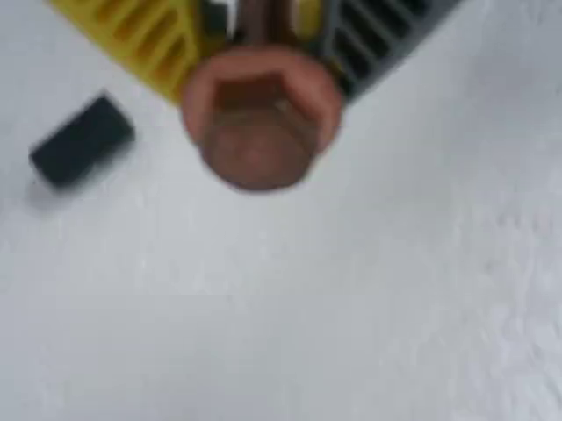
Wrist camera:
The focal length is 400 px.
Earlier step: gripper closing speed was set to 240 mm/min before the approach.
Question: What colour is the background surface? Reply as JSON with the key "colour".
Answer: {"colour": "light grey"}

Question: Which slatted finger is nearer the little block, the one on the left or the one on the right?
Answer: the left one

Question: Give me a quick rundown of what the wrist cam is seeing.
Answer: The view is blurry and mostly a plain pale surface. Slatted yellow and grey gripper fingers come in from the top, with a reddish-brown rounded part between them. A small dark block lies on the surface off to the left.

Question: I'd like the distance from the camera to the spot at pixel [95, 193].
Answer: About 10.9 inches.

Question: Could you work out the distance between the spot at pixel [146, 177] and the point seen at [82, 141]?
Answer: About 1.8 inches.

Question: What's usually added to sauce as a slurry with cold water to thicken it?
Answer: cornstarch

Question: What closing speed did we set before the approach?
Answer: The closing speed was set to 240 mm/min.

